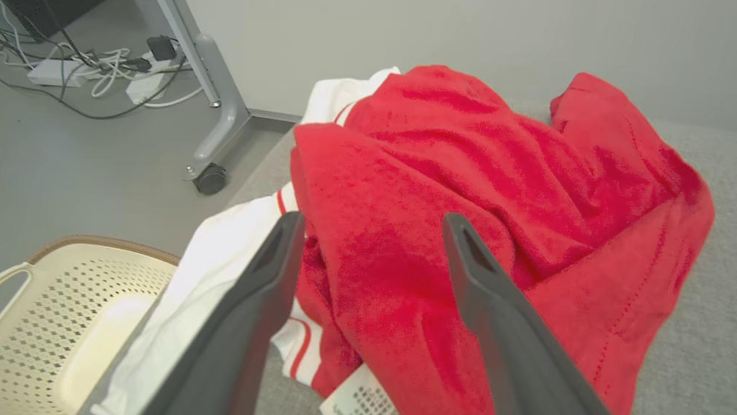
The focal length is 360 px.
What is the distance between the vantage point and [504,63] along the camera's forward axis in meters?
0.50

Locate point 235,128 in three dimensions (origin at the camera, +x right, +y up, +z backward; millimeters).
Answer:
(-292, 175, -796)

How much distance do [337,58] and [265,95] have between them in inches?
8.87

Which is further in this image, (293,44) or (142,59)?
(142,59)

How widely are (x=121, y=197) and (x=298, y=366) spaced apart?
0.80m

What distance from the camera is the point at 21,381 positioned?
488mm

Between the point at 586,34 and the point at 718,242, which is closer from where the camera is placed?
the point at 718,242

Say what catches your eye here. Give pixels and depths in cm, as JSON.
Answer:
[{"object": "cream perforated basket", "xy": [4, 356], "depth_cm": 47.7}, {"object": "garment", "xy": [487, 180], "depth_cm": 16.9}, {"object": "wheeled desk leg", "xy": [212, 99], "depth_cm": 84.0}, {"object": "white care label", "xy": [362, 414], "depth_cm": 13.9}]

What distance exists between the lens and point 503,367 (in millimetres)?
65

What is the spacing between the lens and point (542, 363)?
6.0 centimetres

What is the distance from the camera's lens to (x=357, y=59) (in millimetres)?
596

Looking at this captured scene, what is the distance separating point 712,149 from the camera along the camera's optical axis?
0.676ft

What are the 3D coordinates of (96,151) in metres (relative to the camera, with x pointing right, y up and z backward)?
(-0.673, 0.138, -0.896)

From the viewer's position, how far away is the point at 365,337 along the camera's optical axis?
139 mm

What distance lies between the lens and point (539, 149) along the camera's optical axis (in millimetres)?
176

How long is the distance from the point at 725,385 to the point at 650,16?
43.1 centimetres

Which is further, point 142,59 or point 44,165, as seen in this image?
point 142,59

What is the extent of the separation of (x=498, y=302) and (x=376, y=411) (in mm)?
93
